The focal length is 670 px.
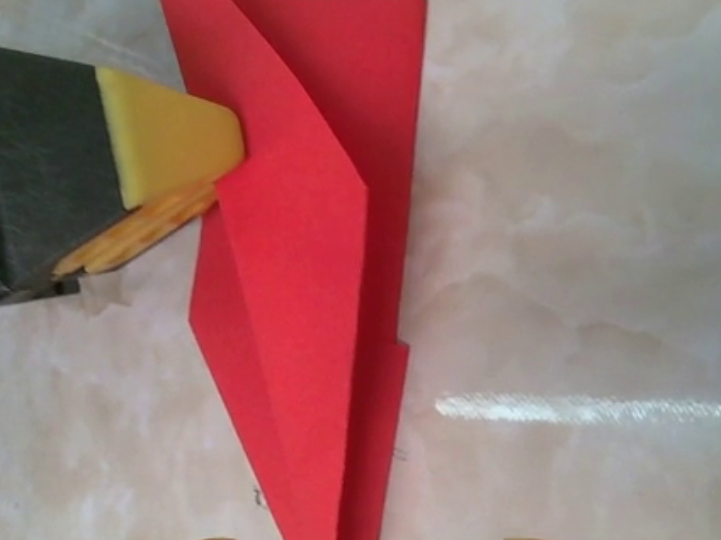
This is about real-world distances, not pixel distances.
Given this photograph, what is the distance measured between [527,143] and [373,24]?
2.49 inches

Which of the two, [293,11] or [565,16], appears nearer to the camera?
[565,16]

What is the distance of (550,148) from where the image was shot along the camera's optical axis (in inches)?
6.44

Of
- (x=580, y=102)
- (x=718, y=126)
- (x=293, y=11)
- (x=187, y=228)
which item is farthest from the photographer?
(x=187, y=228)

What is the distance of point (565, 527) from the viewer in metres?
0.147

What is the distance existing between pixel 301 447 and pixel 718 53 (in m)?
0.140

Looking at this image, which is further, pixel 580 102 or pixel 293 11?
pixel 293 11

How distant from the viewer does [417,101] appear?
0.191 meters

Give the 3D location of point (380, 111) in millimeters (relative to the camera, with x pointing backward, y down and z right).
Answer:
(-194, -45, 6)

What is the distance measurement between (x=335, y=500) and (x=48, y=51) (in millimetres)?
287

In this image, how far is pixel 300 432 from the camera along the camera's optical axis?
186mm

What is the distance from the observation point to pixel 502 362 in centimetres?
16.3

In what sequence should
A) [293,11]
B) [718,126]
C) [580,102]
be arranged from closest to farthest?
[718,126] < [580,102] < [293,11]

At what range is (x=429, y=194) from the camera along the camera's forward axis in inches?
7.25

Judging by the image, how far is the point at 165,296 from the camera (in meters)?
0.257

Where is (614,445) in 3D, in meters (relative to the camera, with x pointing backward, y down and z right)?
(-0.143, 0.038, 0.056)

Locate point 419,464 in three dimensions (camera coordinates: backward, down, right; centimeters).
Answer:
(-17.4, 5.1, 1.6)

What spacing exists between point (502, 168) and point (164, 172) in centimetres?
8.2

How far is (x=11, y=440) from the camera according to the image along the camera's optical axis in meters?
0.326

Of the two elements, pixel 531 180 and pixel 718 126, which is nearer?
pixel 718 126

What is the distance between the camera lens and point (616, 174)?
15.2 centimetres

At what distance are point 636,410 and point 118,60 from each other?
26.2 centimetres

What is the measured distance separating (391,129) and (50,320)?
0.207 m
